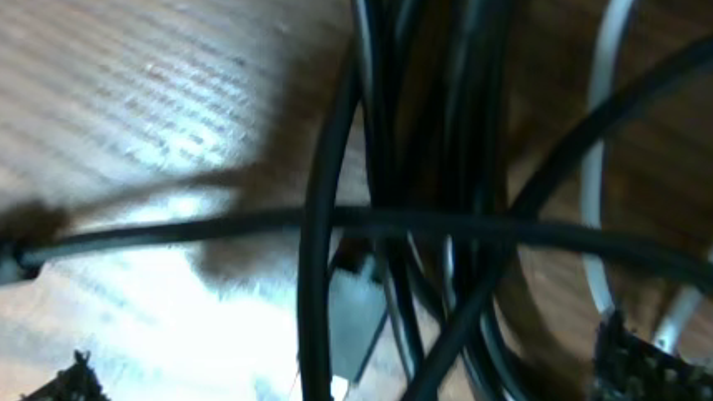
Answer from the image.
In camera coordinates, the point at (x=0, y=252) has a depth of 11.7 cm.
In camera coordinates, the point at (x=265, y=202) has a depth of 11.2 cm.
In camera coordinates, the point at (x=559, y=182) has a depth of 9.8 cm.
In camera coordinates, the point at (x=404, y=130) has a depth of 10.3 cm.
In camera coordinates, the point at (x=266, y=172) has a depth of 10.9 cm.
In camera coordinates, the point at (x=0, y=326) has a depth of 13.2 cm.
